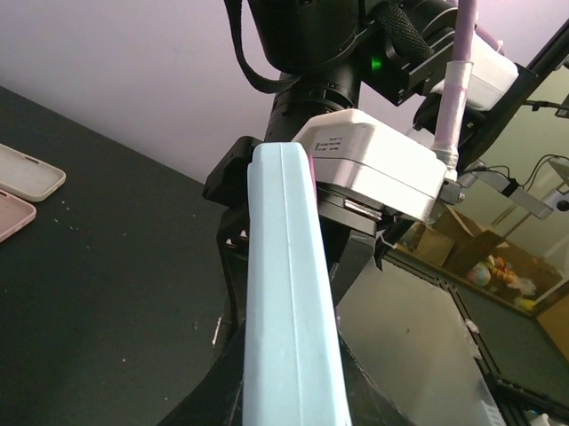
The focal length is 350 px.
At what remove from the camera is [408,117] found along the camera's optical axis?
70.8 cm

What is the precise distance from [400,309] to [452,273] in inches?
110.57

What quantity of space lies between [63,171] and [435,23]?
1.726 feet

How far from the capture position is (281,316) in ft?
0.217

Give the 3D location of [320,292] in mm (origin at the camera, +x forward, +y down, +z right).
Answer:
(70, 15, 7)

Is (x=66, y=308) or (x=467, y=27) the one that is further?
(x=66, y=308)

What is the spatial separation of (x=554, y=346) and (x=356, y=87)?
3.905 m

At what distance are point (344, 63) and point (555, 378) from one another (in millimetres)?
3394

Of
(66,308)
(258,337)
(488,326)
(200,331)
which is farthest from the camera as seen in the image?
(488,326)

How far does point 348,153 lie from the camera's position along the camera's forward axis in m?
0.116

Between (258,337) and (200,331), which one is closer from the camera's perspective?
(258,337)

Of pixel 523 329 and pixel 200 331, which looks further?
pixel 523 329

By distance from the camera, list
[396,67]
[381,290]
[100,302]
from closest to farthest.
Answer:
[396,67], [100,302], [381,290]

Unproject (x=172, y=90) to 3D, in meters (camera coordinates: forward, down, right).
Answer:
(0.689, -0.247, -0.225)

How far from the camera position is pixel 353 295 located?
2.225 ft

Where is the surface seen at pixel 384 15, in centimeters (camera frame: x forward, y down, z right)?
(20.6, -11.9, 5.9)

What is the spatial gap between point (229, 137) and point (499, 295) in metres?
3.502

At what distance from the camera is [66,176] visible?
533 mm

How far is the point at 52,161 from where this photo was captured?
540 mm

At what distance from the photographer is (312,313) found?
67 millimetres

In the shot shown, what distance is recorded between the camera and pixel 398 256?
0.927m

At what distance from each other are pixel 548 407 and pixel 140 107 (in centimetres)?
100.9

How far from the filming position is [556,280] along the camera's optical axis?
3207mm
